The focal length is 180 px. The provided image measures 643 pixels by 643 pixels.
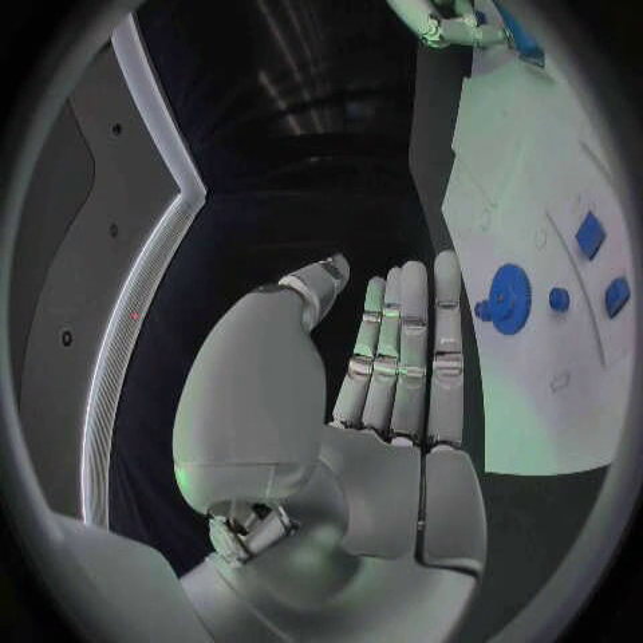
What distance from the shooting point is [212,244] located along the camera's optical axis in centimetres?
94.1

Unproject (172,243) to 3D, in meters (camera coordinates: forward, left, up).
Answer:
(0.971, 1.066, 0.442)

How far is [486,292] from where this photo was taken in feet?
0.58

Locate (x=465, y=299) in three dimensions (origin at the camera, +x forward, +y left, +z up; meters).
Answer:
(0.249, -0.237, 0.030)

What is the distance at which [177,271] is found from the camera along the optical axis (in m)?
0.92

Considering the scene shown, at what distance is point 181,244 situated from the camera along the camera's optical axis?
1.03 metres

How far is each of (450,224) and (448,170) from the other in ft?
0.33

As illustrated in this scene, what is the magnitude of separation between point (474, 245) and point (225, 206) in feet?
4.56

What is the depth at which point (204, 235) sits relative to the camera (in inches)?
39.42

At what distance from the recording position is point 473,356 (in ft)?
0.71

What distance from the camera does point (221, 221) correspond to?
3.337ft

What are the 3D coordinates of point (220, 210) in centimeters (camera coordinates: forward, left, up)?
(107.7, 73.1, 62.7)

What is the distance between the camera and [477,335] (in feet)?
0.65

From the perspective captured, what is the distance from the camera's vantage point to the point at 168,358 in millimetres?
698
